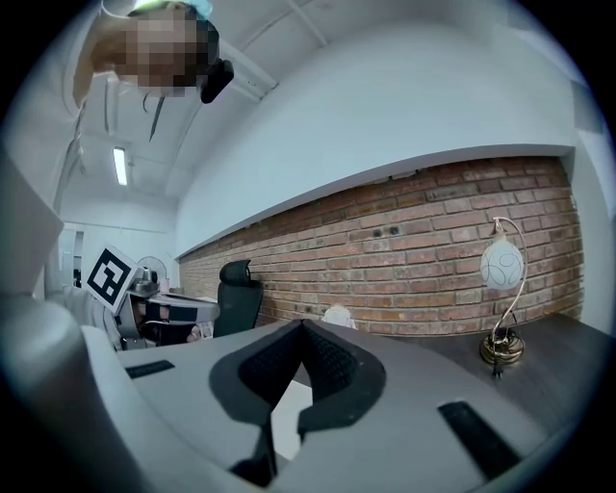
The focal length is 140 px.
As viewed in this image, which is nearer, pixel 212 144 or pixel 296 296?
pixel 296 296

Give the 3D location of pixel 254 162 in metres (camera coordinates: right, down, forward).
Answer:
(-0.370, -0.615, 0.935)

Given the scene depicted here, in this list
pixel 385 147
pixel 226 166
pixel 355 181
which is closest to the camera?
pixel 385 147

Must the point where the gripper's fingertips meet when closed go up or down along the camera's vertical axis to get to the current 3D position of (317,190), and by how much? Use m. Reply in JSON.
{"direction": "up", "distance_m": 0.311}

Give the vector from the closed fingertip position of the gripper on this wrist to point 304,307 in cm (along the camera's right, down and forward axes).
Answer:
(0.1, 28.1, 66.0)

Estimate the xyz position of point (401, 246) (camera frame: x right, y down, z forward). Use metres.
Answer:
(0.387, -0.004, 0.523)

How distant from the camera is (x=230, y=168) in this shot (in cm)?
117.5

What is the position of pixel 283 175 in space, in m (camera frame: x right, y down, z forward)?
(-0.122, -0.392, 0.746)

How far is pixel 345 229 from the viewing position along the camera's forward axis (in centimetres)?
67.0

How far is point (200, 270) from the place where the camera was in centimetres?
183.4

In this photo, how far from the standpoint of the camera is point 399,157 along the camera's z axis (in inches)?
16.41

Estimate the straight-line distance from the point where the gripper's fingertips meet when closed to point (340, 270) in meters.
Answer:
0.590

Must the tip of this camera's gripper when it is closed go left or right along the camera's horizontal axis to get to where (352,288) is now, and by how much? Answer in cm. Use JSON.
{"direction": "right", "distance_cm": 22.0}

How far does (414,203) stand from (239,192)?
43.72 inches

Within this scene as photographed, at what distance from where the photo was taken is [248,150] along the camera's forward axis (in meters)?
1.015

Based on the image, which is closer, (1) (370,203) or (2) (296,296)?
(1) (370,203)

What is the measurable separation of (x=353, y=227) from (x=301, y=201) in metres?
0.300

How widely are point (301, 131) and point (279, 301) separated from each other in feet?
3.371

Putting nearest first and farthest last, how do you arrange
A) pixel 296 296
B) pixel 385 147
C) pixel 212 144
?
pixel 385 147
pixel 296 296
pixel 212 144

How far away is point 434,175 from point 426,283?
439mm

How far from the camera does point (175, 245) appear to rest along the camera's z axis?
2.668 meters

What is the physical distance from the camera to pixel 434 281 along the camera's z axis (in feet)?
1.435

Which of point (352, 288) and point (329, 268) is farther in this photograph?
point (329, 268)

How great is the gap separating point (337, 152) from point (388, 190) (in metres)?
0.277

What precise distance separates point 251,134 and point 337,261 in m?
1.264

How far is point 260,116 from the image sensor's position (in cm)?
100.1

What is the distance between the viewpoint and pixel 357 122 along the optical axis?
0.510 m
